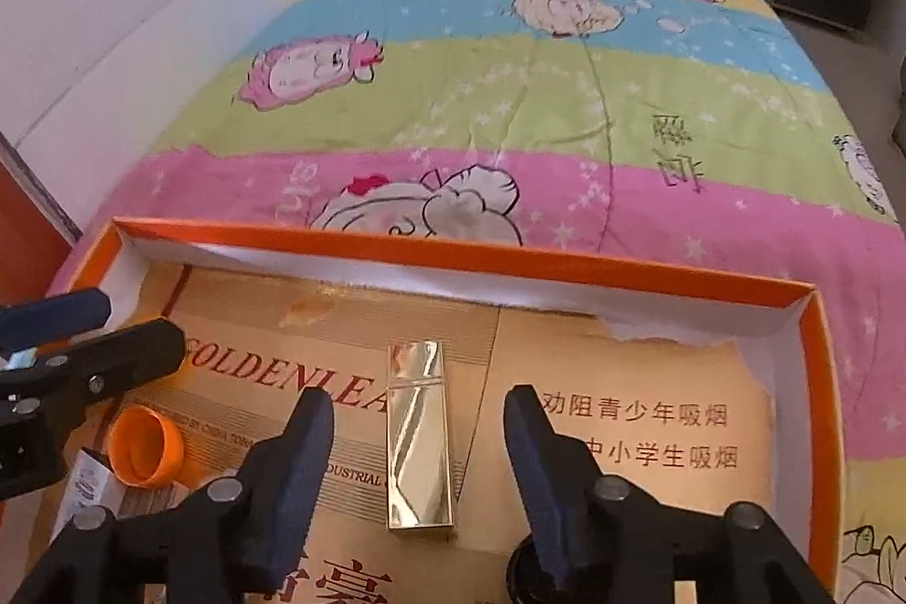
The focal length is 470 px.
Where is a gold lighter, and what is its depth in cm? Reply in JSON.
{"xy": [420, 435], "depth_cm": 13.0}
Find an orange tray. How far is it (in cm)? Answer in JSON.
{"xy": [820, 355], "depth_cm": 10.8}
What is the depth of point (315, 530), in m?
0.131
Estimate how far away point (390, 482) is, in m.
0.122
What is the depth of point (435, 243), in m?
0.154
